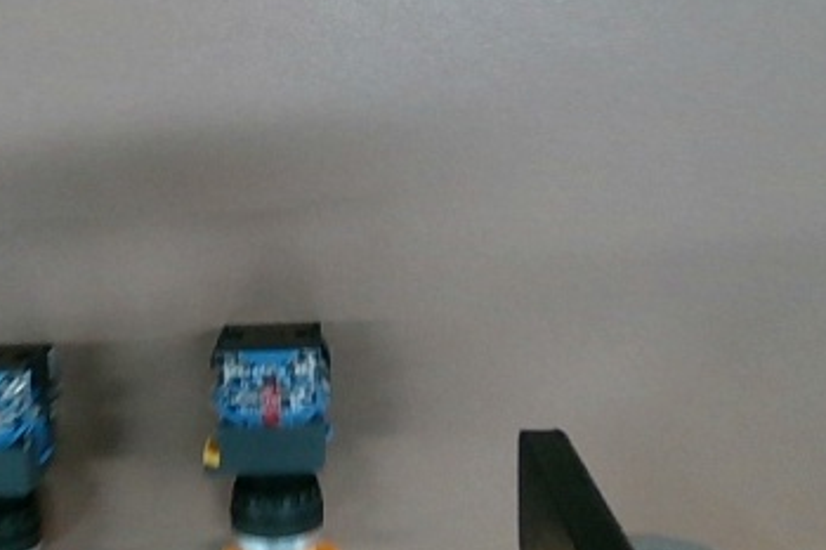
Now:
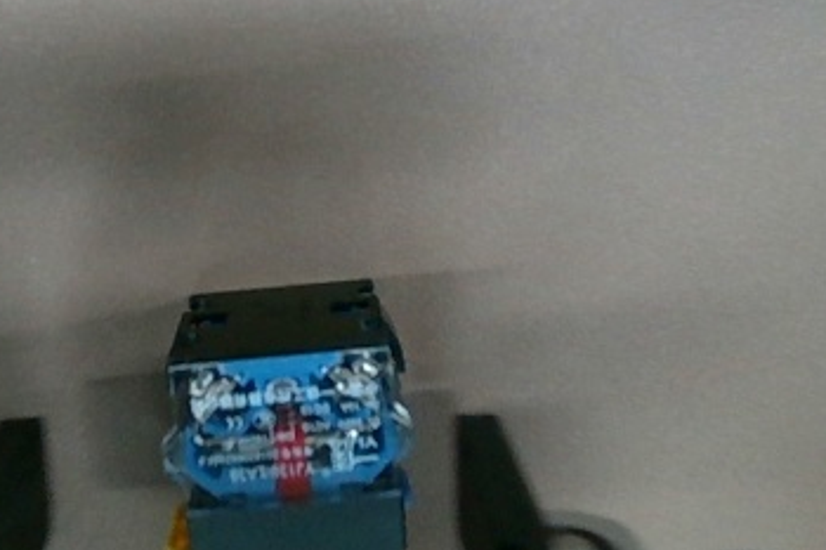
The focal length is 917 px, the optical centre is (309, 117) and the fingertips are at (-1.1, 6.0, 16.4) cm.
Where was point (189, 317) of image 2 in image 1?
[225, 334]
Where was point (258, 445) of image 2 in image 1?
[254, 396]
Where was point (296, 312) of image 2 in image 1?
[277, 335]
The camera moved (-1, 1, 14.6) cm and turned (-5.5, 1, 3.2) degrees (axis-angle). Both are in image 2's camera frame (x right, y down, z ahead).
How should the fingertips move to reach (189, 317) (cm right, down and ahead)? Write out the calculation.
Same point in image 1: (225, 334)
Lens distortion: small
Corrected for the turn = (225, 334) rotated by (5.5, -1, -3.2) degrees = (220, 248)
Disparity in y = 248 − 317 = -69 px
Pixels from centre = 248 − 117 = 131 px
Depth = (focal length × move down − pixels from centre × move ahead) / disparity = (917 × 1 − 131 × 14.6) / (-69) = (917 − 1912.6) / (-69) = -995.6 / (-69) = 14.4 cm
Right of the camera = (x − centre x) × depth / focal length = (189 − 309) × 14.4 / 917 = -1.9 cm
Down from the camera = (y − centre y) × depth / focal length = (317 − 117) × 14.4 / 917 = 3.1 cm
Offset = (right, down, depth) − fingertips = (-1.9, 3.1, 14.4) − (-1.1, 6.0, 16.4) = (-0.8, -2.9, -2.0) cm
Would closing now pinch that exact spot? no
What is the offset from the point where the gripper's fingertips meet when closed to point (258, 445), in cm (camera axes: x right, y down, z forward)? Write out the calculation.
Same point in image 1: (254, 396)
Lens distortion: small
Corrected for the turn = (254, 396) rotated by (5.5, -1, -3.2) degrees = (252, 306)
Disparity in y = 306 − 445 = -139 px
Pixels from centre = 306 − 117 = 189 px
Depth = (focal length × move down − pixels from centre × move ahead) / disparity = (917 × 1 − 189 × 14.6) / (-139) = (917 − 2759.4) / (-139) = -1842.4 / (-139) = 13.3 cm
Right of the camera = (x − centre x) × depth / focal length = (258 − 309) × 13.3 / 917 = -0.7 cm
Down from the camera = (y − centre y) × depth / focal length = (445 − 117) × 13.3 / 917 = 4.8 cm
Offset = (right, down, depth) − fingertips = (-0.7, 4.8, 13.3) − (-1.1, 6.0, 16.4) = (0.4, -1.2, -3.1) cm
Would closing now pinch that exact spot? maybe
